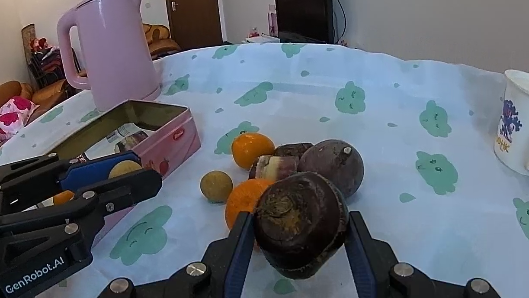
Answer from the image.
[request] In image pixel coordinates, with x growing rightward, does the orange at column 249, row 145 have a larger x value than the pink kettle?
[reply] yes
[request] Interpolating halfway from the dark brown round fruit at column 299, row 215 toward the pink kettle, is the new point to the right or left of where you started?
[reply] left
[request] If depth is the z coordinate along the optical axis, pointing away from the lens, is the depth of the orange at column 249, row 145 higher than that of the pink kettle?
[reply] no
[request] Does reaching the orange at column 249, row 145 with the camera take a longer move than reaching the pink kettle?
[reply] no
[request] Cropping away the upper part of the picture bit by bit, which of the pink kettle or the orange at column 249, row 145 is the last to remain?
[reply] the orange
